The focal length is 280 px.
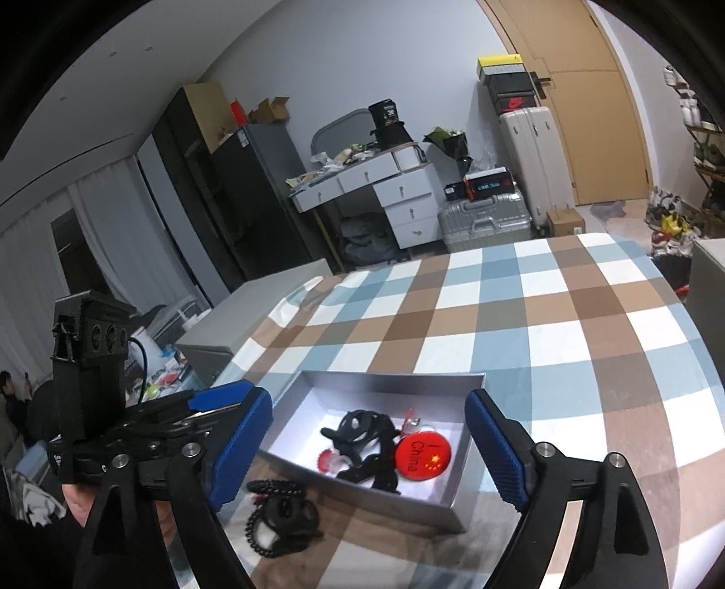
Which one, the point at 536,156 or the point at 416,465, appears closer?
the point at 416,465

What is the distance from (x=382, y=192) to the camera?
1.61 m

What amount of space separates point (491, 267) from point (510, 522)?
1.254 ft

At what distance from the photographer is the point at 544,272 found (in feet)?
1.14

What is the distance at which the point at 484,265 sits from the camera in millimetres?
441

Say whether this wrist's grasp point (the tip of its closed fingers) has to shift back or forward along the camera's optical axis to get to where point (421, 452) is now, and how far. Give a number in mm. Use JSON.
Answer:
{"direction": "forward", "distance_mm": 57}

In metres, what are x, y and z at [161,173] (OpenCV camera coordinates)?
(-2.247, -1.530, 2.100)

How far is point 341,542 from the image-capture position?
0.531 feet

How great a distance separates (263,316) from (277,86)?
234.3 centimetres

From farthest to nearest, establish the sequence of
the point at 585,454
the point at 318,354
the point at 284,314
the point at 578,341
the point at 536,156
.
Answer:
the point at 536,156 > the point at 284,314 > the point at 318,354 > the point at 578,341 > the point at 585,454

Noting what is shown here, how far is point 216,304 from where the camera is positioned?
2.95 m

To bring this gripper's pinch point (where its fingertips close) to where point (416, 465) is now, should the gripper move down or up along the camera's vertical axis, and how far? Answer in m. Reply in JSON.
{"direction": "down", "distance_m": 0.076}

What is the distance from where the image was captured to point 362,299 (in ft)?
1.72

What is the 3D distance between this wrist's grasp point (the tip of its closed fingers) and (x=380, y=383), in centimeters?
10.3

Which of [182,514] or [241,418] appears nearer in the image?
[182,514]

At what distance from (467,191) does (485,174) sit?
0.14 meters

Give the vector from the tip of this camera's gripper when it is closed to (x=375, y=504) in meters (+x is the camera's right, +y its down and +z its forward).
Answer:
(0.002, 0.088, 0.024)

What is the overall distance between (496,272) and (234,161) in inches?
84.39

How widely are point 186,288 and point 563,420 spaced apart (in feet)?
12.00

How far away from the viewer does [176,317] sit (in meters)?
1.46

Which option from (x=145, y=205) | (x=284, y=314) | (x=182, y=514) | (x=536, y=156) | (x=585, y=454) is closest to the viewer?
(x=182, y=514)

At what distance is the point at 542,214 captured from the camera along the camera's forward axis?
4.144ft

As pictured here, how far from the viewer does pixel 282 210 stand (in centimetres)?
188.2

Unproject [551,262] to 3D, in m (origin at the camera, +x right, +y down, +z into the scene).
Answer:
(0.281, -0.082, 0.362)

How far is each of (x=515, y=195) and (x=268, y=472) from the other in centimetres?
140.6

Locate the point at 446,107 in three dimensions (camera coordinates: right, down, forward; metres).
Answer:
(0.526, -1.437, 1.489)

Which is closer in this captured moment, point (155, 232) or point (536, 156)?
point (536, 156)
